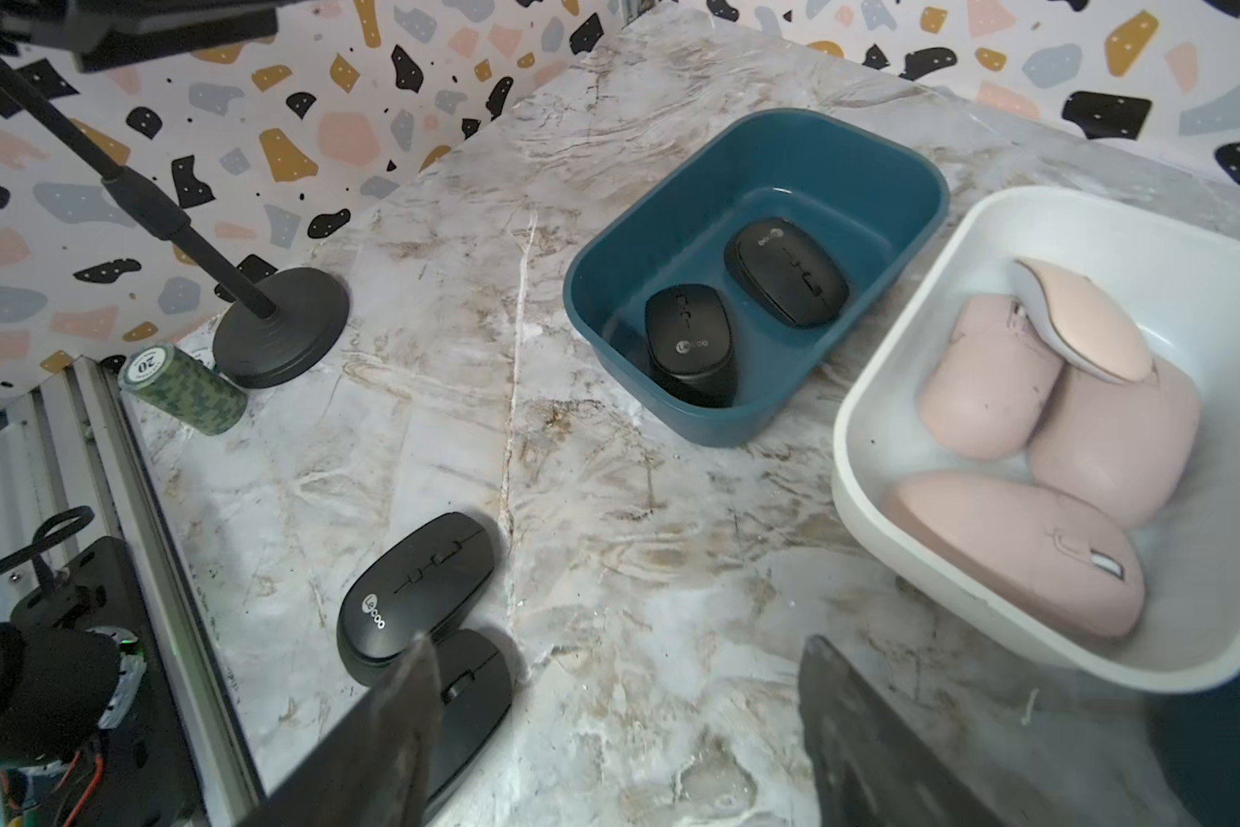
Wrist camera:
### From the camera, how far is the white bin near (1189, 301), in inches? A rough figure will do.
11

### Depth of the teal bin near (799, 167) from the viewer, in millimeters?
396

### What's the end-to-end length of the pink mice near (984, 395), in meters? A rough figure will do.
0.09

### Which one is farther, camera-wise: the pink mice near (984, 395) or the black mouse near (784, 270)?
black mouse

